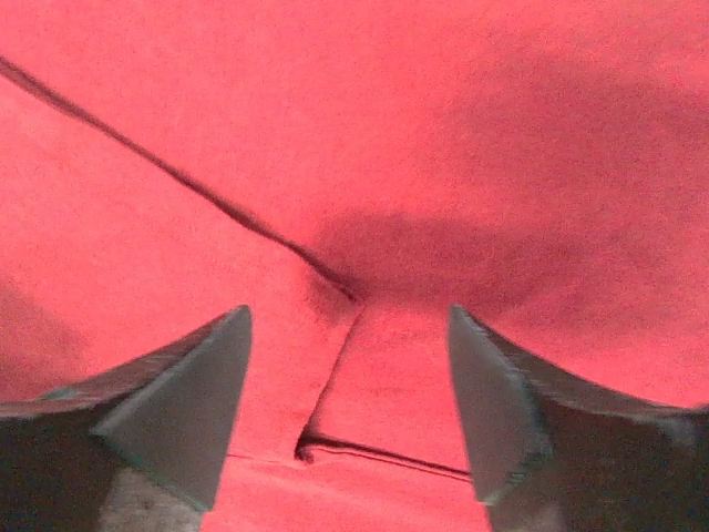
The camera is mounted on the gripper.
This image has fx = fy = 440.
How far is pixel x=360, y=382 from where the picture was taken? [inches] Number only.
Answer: 7.8
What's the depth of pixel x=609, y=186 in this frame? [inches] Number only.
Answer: 6.2
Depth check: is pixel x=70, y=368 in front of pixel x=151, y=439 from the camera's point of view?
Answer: nope
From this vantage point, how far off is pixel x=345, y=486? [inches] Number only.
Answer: 8.9
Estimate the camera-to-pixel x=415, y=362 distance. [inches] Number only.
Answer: 7.5
